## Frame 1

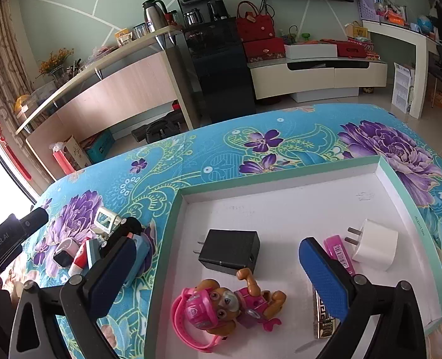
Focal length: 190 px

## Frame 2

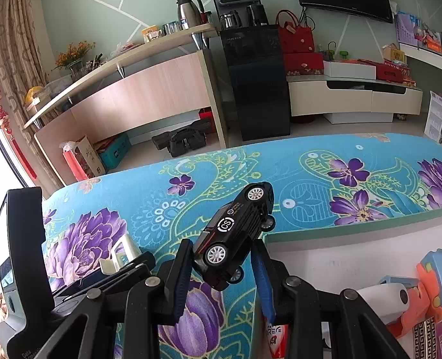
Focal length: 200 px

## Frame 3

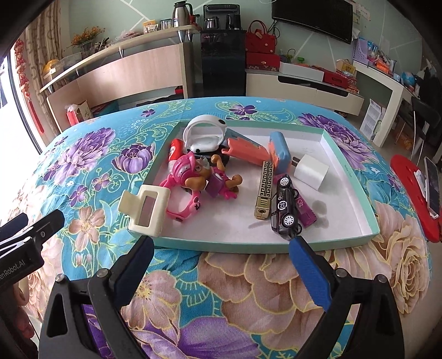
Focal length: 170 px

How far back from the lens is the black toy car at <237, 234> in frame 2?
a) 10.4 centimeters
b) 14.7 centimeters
a
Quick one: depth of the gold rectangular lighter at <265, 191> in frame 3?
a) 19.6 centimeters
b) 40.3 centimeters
a
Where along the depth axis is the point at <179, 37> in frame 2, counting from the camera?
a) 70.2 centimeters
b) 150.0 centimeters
a
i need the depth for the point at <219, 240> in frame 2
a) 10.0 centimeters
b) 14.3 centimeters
a
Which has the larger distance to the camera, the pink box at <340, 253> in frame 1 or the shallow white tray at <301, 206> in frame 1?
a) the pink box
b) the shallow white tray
b
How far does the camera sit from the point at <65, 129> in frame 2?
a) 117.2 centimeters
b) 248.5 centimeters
a
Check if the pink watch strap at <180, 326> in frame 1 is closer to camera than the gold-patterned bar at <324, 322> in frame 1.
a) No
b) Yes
a
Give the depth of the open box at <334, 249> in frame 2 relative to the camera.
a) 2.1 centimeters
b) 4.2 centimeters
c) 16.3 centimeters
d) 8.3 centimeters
c
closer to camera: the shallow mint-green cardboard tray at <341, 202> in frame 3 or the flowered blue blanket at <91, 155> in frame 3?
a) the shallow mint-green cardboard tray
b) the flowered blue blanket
a
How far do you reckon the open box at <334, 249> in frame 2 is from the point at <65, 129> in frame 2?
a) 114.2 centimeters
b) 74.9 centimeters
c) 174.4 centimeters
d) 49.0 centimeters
c
